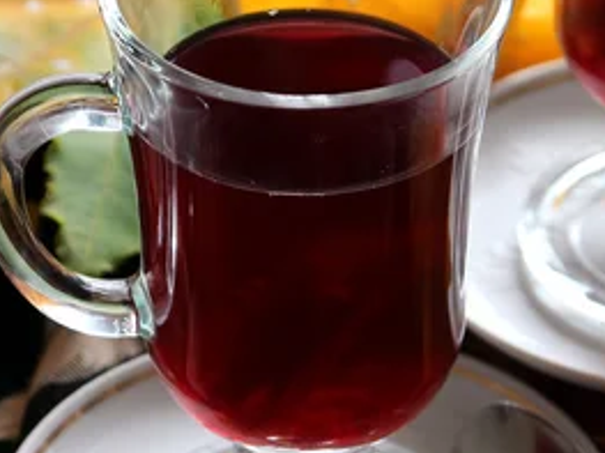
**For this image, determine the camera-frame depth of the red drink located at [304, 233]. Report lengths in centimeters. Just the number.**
55.9

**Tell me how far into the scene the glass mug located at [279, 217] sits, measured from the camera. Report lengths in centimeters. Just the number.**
55.7

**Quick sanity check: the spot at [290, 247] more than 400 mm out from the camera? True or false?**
True.

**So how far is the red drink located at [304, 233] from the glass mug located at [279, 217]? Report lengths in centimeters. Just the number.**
0.5

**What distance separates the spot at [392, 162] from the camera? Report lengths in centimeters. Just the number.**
55.5

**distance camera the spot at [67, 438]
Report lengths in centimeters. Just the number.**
64.1

